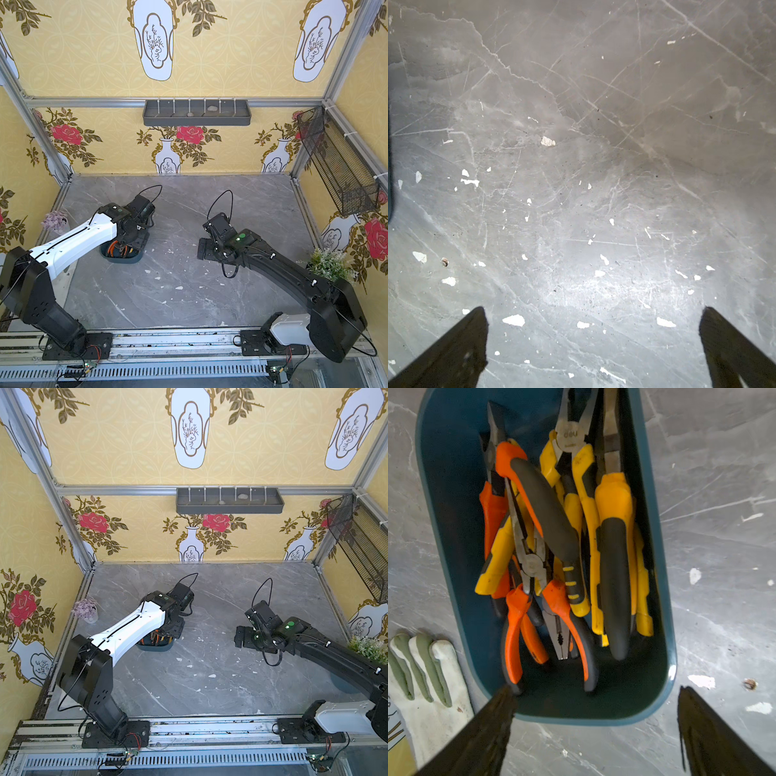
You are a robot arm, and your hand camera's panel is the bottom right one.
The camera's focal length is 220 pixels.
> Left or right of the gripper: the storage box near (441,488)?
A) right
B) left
B) left
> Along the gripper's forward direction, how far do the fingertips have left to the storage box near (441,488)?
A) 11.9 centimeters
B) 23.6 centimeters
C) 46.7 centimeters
A) 11.9 centimeters
